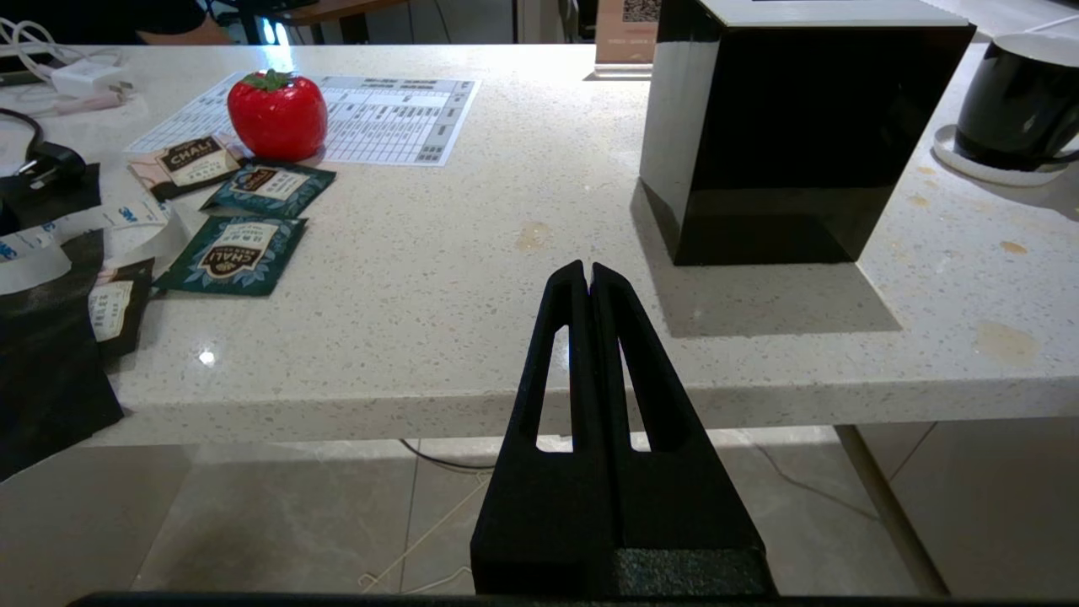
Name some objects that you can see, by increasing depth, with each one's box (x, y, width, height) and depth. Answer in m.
1. black cloth: [0, 164, 123, 317]; 0.310 m
2. black box: [641, 0, 334, 265]; 0.317 m
3. white printed paper: [88, 281, 45, 61]; 0.353 m
4. white tape strip: [0, 201, 188, 93]; 0.372 m
5. green tea packet: [154, 217, 153, 79]; 0.385 m
6. green tea packet: [201, 159, 135, 59]; 0.445 m
7. black mug: [956, 33, 123, 138]; 0.446 m
8. red tomato: [227, 69, 100, 93]; 0.464 m
9. brown tea packet: [129, 134, 115, 67]; 0.478 m
10. white coaster: [932, 124, 136, 63]; 0.511 m
11. white printed paper: [126, 73, 354, 93]; 0.577 m
12. white charger: [48, 59, 85, 39]; 0.600 m

